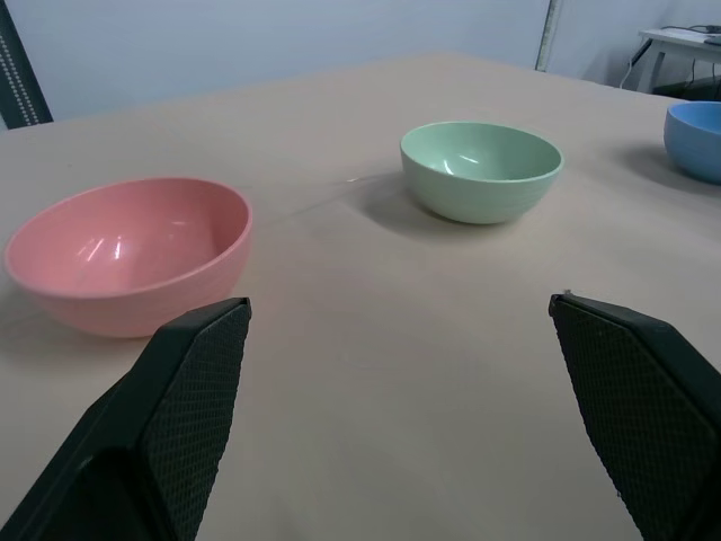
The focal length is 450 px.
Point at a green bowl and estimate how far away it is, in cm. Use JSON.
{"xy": [482, 168], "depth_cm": 41.8}
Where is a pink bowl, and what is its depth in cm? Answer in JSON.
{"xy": [130, 254], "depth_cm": 30.2}
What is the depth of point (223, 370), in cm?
8.3
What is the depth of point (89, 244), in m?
0.293
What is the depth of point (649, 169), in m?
0.463
